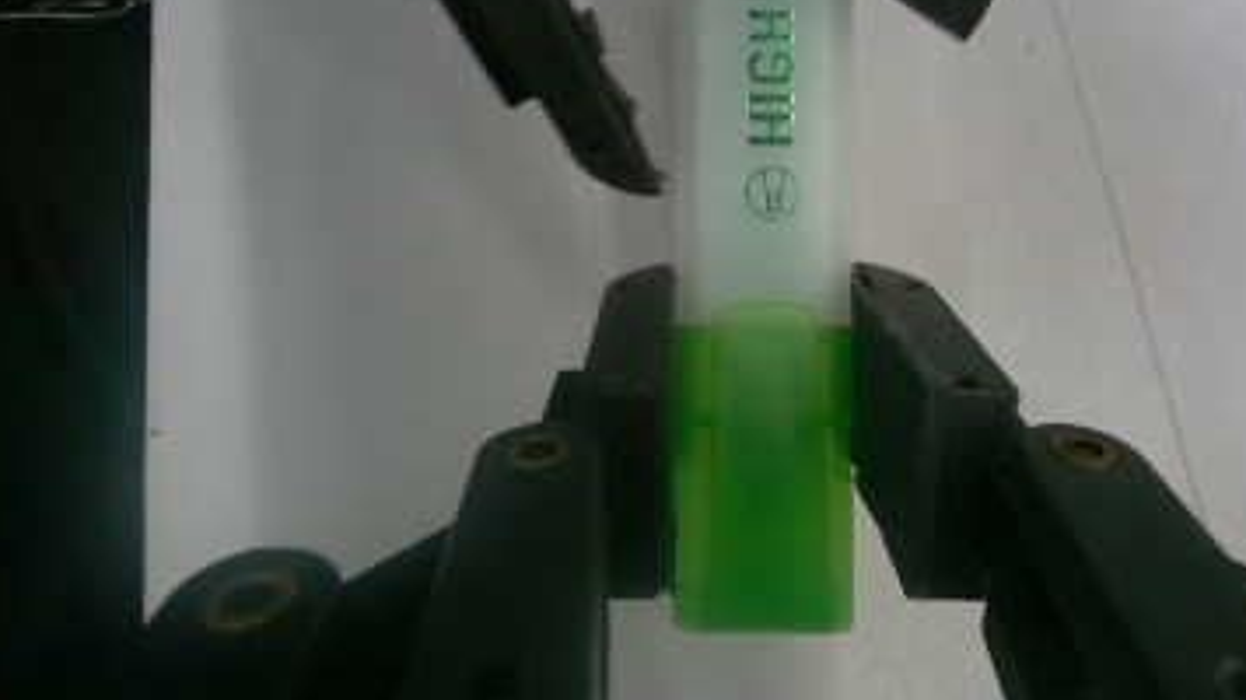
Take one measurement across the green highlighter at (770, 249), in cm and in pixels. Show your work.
True span ≈ 1.9 cm
Endpoints: (676, 250), (847, 249)
Apparent span = √((847 - 676)² + (250 - 249)²) = 171 px
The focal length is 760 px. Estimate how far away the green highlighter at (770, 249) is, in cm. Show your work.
Depth = focal length · true span / apparent span = 760 · 1.9 / 171 = 8.4 cm
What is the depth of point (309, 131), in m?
0.162
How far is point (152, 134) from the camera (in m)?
0.163
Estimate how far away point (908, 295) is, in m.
0.089
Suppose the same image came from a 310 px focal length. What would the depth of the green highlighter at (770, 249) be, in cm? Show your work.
Depth = focal length · true span / apparent span = 310 · 1.9 / 171 = 3.4 cm
